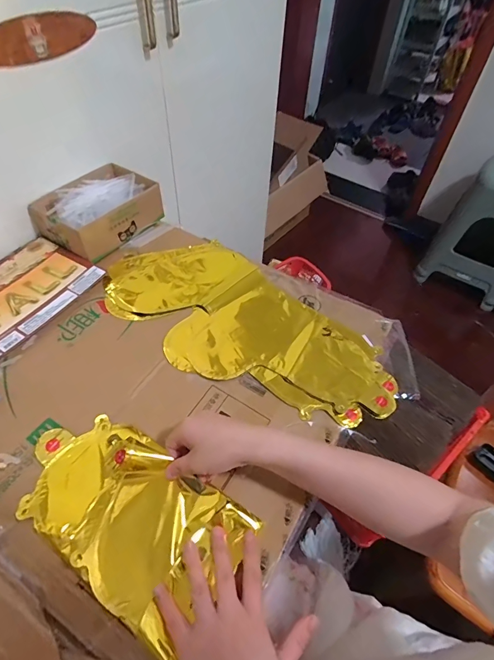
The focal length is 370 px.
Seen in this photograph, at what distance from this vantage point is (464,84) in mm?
1610

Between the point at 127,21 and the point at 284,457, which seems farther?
the point at 127,21

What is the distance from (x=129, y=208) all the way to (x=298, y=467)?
50.9 centimetres

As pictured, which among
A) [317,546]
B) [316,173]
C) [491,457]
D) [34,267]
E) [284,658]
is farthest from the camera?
[316,173]

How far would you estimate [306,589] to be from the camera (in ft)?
1.55

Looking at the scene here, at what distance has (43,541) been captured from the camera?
0.36 m

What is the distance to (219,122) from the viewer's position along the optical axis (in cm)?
136.1

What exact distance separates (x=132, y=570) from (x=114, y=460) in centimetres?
10.7

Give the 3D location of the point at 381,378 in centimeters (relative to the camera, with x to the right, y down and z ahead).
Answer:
(18.5, 6.7, 50.3)

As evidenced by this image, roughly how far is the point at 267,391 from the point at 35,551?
297 millimetres

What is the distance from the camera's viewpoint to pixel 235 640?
31.1cm

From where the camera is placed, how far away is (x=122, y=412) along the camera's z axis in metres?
0.47

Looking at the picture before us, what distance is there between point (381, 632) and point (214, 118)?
4.939 ft

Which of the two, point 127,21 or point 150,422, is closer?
point 150,422

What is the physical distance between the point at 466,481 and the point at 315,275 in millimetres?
598

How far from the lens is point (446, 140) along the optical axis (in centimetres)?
161.1

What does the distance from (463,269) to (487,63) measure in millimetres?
814

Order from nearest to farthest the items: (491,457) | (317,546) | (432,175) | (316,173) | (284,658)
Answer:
(284,658) < (491,457) < (317,546) < (432,175) < (316,173)

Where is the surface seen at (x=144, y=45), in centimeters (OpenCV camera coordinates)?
(-18.2, -50.5, 65.0)

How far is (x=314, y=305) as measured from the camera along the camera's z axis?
22.97 inches

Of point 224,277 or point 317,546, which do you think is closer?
point 224,277

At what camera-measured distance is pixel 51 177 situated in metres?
0.67

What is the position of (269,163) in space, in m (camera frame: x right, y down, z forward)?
(0.080, -0.599, 1.321)
